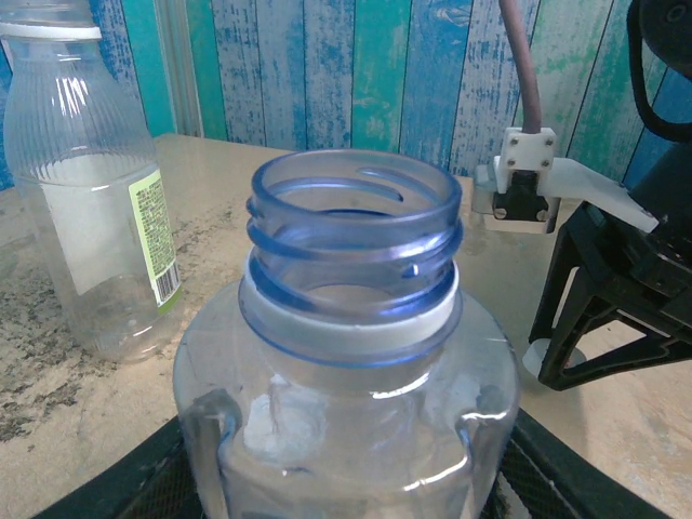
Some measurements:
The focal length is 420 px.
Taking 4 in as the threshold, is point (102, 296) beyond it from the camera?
Yes
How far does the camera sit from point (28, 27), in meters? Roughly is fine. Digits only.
0.18
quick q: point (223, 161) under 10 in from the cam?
No
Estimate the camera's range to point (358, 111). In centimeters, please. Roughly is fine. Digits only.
67
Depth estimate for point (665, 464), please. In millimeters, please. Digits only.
222
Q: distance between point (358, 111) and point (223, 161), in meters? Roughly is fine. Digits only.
0.22
